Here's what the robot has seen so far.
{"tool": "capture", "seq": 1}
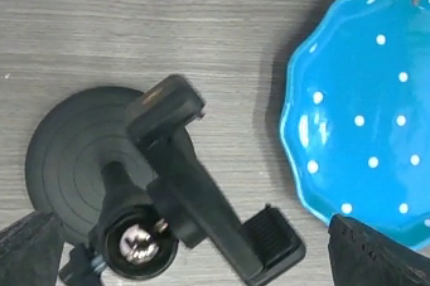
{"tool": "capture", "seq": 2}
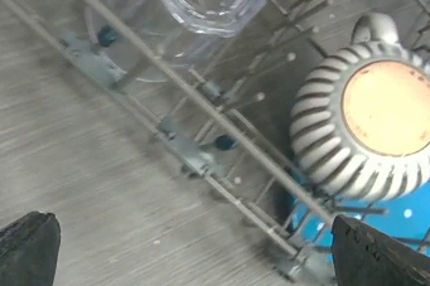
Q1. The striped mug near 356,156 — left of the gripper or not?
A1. no

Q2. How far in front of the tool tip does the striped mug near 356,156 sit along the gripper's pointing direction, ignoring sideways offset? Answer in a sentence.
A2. Measured along the approach axis, the fingertips are short of the striped mug near 356,156 by 10.3 centimetres.

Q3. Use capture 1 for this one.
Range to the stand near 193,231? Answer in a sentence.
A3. The estimated depth of the stand near 193,231 from the camera is 15.9 centimetres.

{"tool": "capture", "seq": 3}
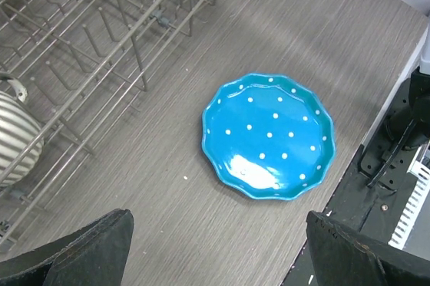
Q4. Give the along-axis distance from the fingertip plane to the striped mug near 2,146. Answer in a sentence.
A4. For the fingertips to be even with the striped mug near 2,146, the arm must advance 12.4 centimetres.

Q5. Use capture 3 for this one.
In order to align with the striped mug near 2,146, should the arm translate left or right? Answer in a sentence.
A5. With respect to the fingers, the striped mug near 2,146 is located on the left.

